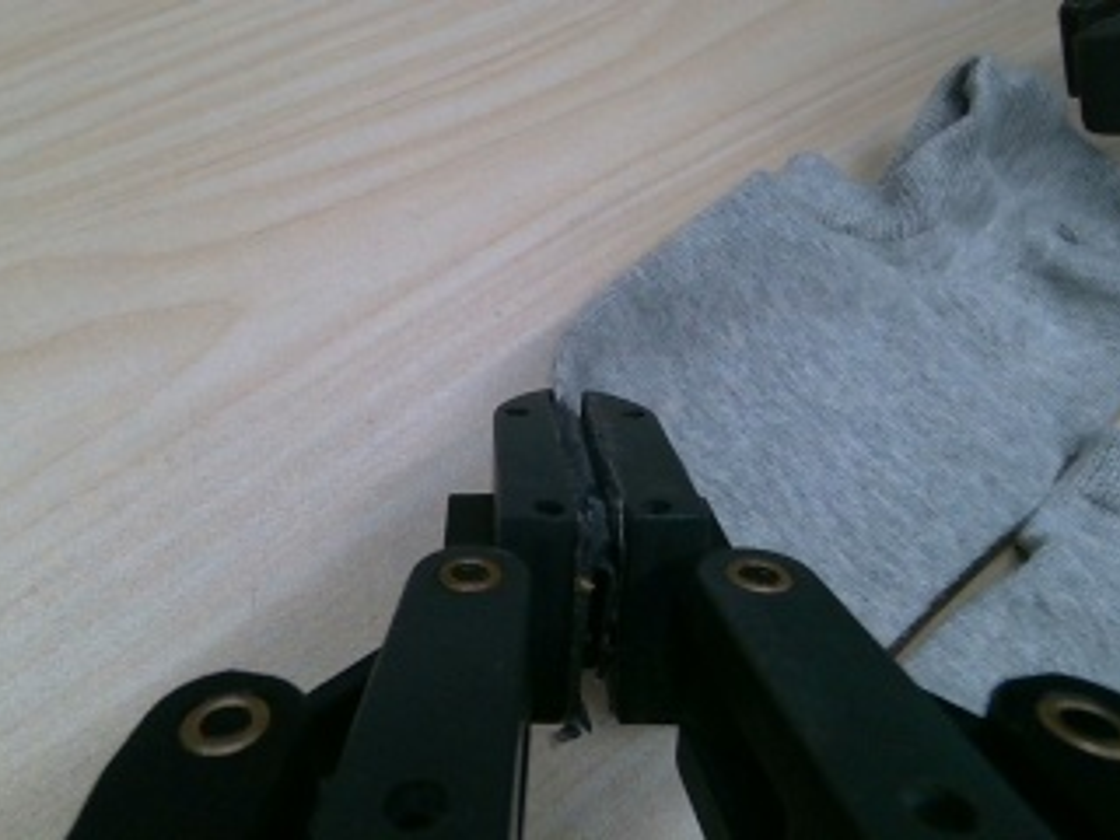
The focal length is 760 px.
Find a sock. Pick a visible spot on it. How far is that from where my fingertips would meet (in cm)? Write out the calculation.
Where the fingertips would meet: at (568, 470), depth ≈ 11.4 cm
Sock: at (876, 341), depth ≈ 13.4 cm
Forward = object depth - fingertip depth = 13.4 - 11.4 = 2.0 cm
Right of the fingertips ≈ 5.7 cm
Down from the fingertips ≈ -2.2 cm
Distance = √(forward² + right² + down²) = √(2.0² + 5.7² + (-2.2)²) = 6.4 cm
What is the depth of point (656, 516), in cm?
7.5
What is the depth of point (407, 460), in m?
0.126
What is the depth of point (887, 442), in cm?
12.1
